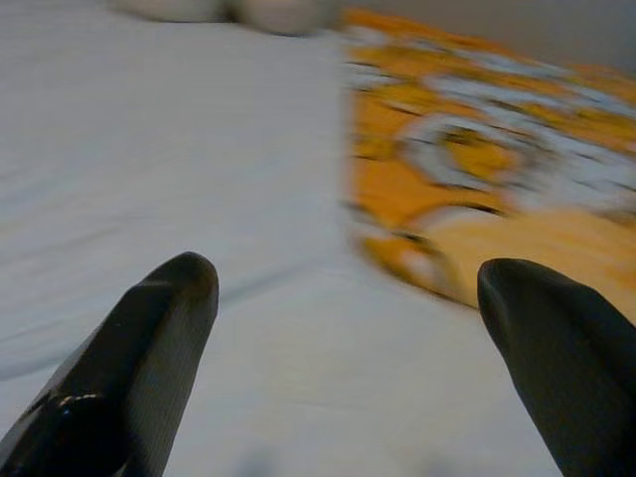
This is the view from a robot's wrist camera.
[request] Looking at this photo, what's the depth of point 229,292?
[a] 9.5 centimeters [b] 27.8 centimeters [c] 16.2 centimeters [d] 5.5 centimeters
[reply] b
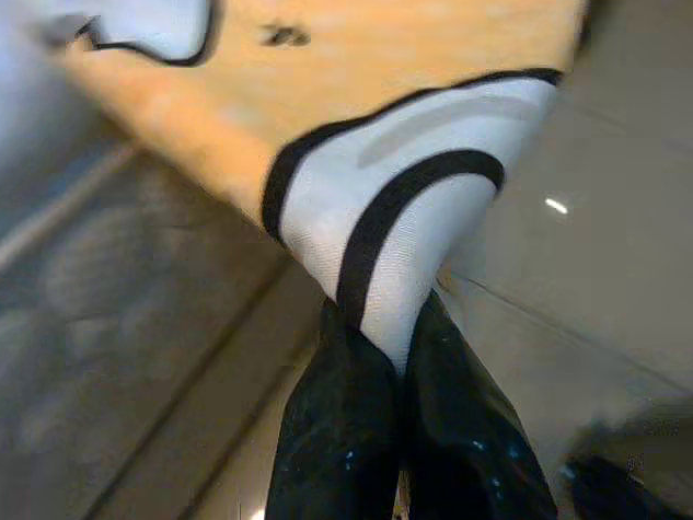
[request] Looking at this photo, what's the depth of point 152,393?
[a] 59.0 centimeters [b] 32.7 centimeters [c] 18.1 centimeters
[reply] b
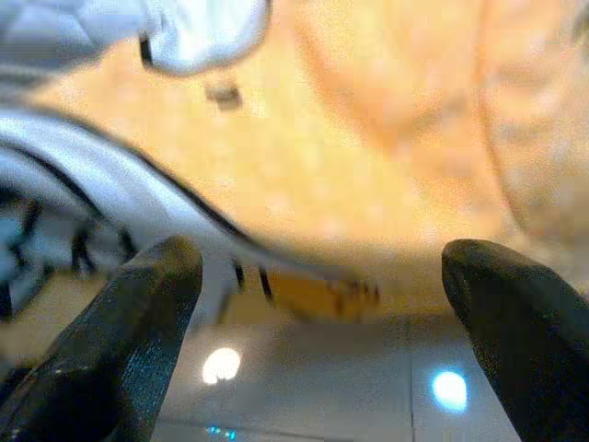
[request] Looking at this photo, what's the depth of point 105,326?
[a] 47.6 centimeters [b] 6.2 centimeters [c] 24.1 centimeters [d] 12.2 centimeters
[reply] b
